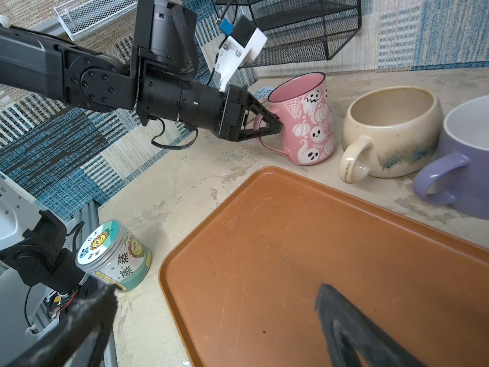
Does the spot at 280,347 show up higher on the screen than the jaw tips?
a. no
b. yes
a. no
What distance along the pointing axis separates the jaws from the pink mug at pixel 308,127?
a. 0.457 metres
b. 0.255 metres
b. 0.255 metres
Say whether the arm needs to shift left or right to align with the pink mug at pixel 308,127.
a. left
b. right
b. right
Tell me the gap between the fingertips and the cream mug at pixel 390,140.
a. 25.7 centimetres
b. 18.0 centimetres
a. 25.7 centimetres
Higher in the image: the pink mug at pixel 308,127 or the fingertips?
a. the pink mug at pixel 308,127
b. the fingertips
a. the pink mug at pixel 308,127
